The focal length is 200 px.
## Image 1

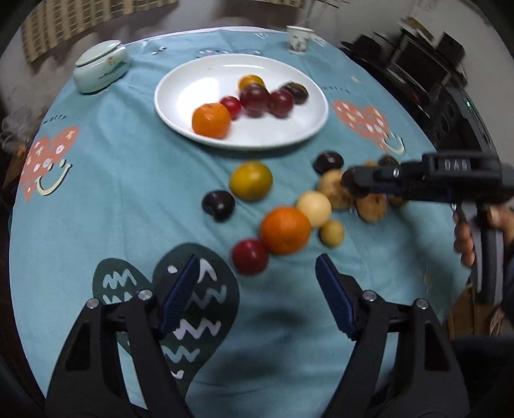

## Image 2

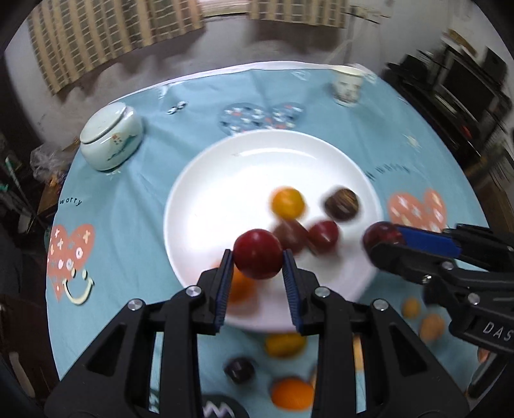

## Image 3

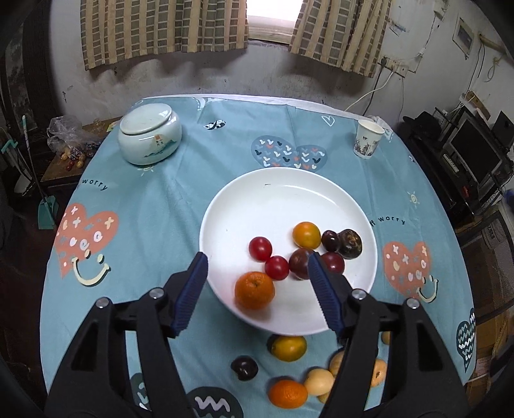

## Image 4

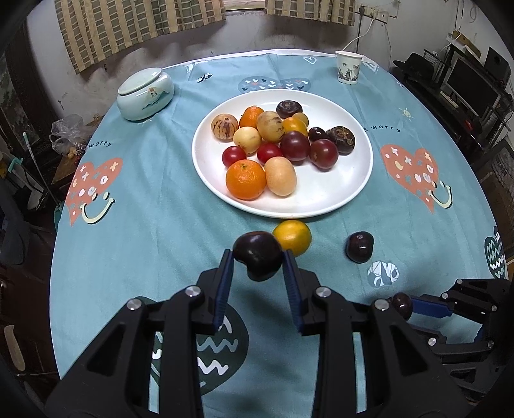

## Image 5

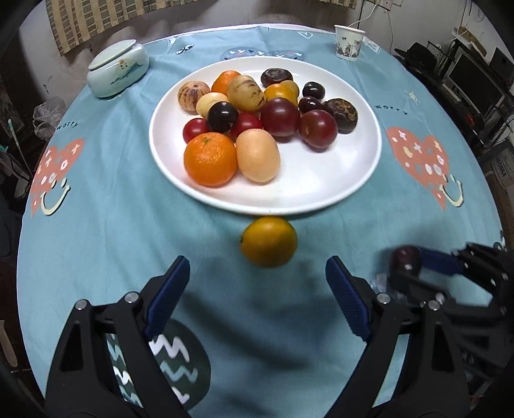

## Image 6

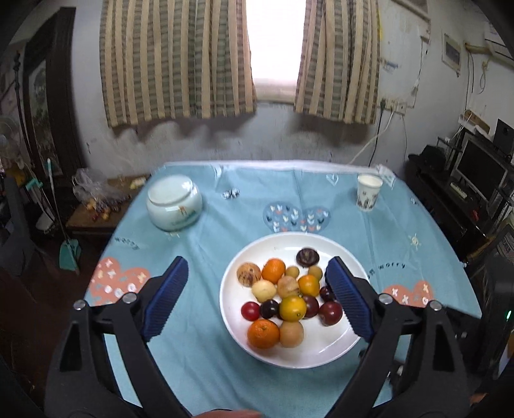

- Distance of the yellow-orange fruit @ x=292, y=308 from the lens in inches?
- 9.2 inches.
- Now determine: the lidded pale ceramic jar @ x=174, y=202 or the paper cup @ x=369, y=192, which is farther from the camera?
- The paper cup.
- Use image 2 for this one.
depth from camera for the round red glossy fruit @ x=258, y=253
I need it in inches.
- 4.3 inches.
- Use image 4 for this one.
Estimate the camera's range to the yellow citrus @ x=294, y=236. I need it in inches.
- 7.4 inches.
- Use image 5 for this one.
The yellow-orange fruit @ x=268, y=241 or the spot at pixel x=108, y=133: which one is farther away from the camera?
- The spot at pixel x=108, y=133.
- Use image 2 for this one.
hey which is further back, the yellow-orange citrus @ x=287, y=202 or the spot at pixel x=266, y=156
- The spot at pixel x=266, y=156.
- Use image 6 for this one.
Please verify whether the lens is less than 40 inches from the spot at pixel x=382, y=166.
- Yes.
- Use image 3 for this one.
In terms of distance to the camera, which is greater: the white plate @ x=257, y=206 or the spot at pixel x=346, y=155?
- The spot at pixel x=346, y=155.
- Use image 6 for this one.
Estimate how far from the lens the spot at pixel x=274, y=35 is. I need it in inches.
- 27.8 inches.
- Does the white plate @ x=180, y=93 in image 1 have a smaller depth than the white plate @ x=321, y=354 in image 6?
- No.
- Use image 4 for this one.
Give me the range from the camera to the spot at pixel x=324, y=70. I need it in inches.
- 16.8 inches.
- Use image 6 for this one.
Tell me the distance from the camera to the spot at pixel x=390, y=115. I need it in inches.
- 36.5 inches.
